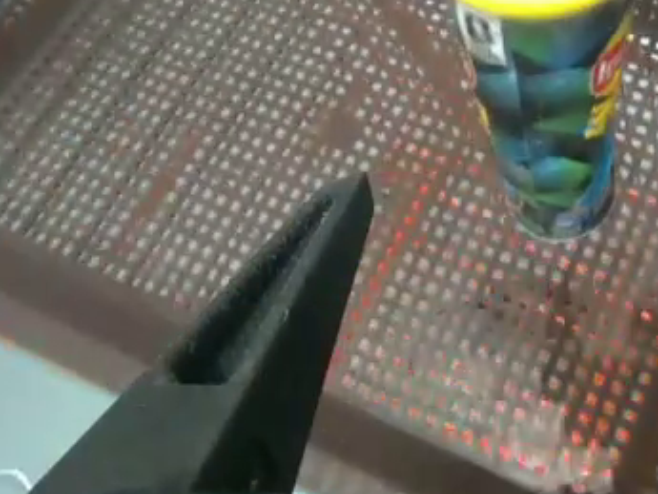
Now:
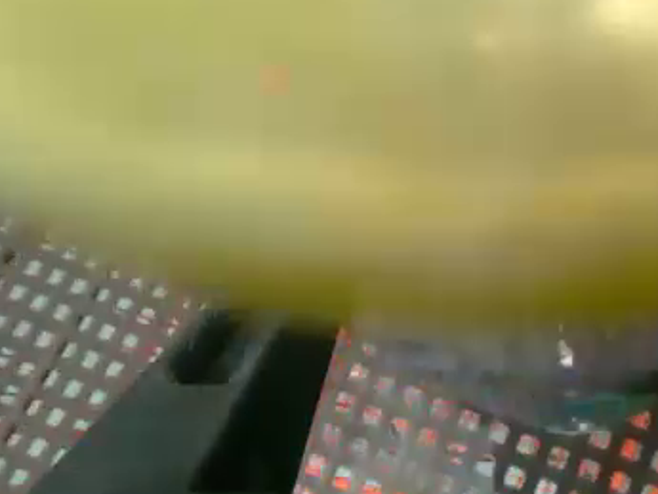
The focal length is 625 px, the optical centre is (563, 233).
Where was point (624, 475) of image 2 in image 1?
[580, 263]
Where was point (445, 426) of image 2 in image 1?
[481, 237]
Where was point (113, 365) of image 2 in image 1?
[286, 205]
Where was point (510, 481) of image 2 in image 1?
[516, 266]
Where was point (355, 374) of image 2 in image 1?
[430, 210]
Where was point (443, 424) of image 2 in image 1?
[480, 236]
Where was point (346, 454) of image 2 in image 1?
[424, 252]
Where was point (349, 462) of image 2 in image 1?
[426, 256]
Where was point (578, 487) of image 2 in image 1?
[554, 269]
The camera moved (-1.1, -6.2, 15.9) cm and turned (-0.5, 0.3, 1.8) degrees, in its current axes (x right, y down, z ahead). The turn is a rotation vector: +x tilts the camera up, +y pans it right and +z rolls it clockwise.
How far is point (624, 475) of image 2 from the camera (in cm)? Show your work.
In image 1: (580, 263)
Lens distortion: small
Corrected for the turn = (580, 263) rotated by (0.5, -0.3, -1.8) degrees = (578, 257)
Disparity in y = 257 - 475 = -218 px
Pixels from centre = 257 - 233 = 24 px
Depth = (focal length × move down - pixels from centre × move ahead) / disparity = (625 × (-6.2) - 24 × 15.9) / (-218) = (-3875 - 381.6) / (-218) = -4256.6 / (-218) = 19.5 cm
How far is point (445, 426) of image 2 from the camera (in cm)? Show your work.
In image 1: (481, 237)
Lens distortion: small
Corrected for the turn = (481, 237) rotated by (0.5, -0.3, -1.8) degrees = (478, 234)
Disparity in y = 234 - 426 = -192 px
Pixels from centre = 234 - 233 = 1 px
Depth = (focal length × move down - pixels from centre × move ahead) / disparity = (625 × (-6.2) - 1 × 15.9) / (-192) = (-3875 - 15.9) / (-192) = -3890.9 / (-192) = 20.3 cm
